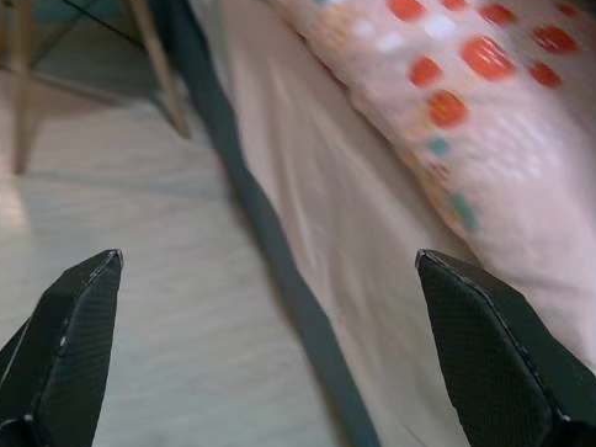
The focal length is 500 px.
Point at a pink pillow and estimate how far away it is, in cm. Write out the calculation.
Location: (450, 97)
Opposite edges: (399, 153), (571, 3)
Size in pixels = √((571 − 399)² + (153 − 3)²) = 228 px
Physical size ≈ 18.5 cm
Depth = focal length × physical size / size in pixels = 500 × 18.5 / 228 = 40.6 cm
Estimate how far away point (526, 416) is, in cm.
7.2
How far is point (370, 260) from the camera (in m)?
0.512
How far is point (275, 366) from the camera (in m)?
0.807
